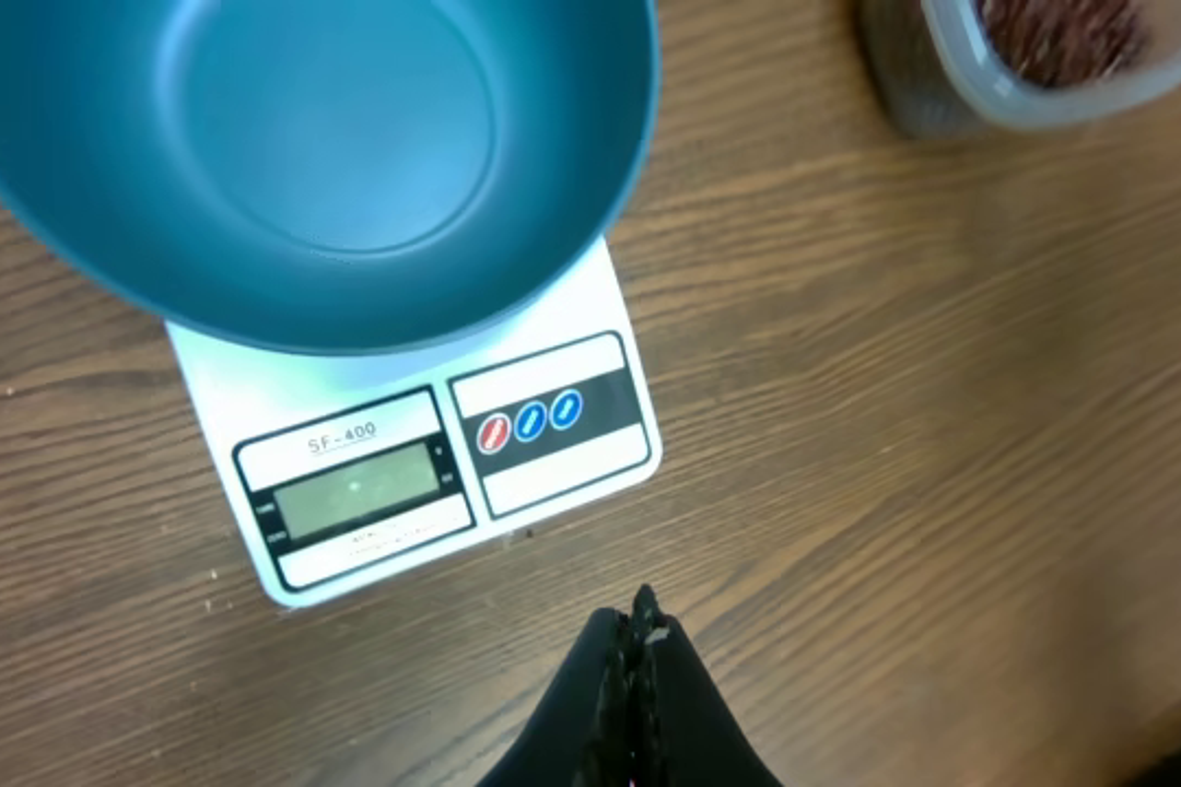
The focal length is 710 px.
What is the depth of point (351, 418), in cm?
24.5
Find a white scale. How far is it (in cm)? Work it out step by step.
Pixel: (394, 455)
Endpoints: (220, 471), (633, 334)
Size in the image = sqrt((633 - 220)^2 + (471 - 334)^2) = 435 px
True size: about 15.2 cm
Depth = focal length * true size / size in the image = 710 * 15.2 / 435 = 24.8 cm
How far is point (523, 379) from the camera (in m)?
0.266
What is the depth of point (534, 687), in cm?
28.5
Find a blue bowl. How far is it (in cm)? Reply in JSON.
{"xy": [326, 171], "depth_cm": 23.1}
